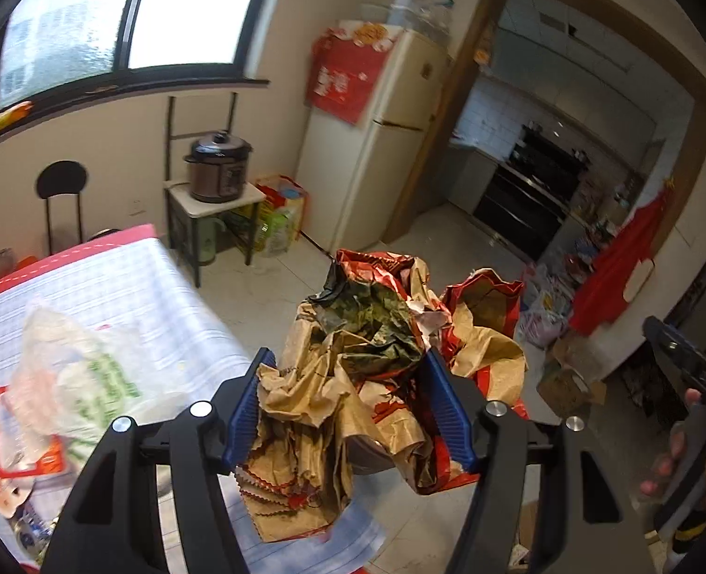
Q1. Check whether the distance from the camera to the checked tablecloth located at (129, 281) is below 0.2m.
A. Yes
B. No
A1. B

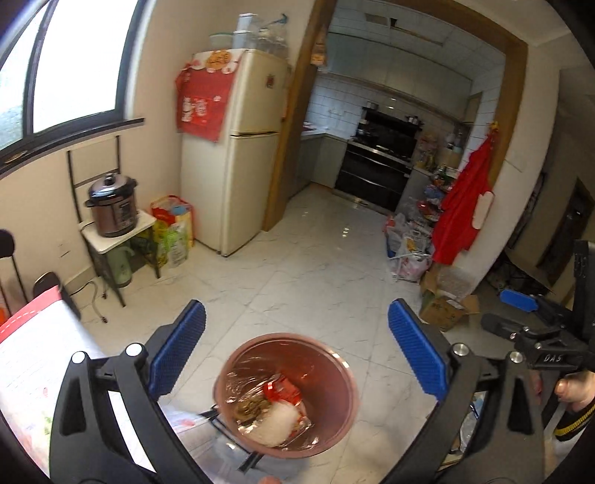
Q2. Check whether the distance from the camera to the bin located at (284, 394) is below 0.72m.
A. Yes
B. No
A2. A

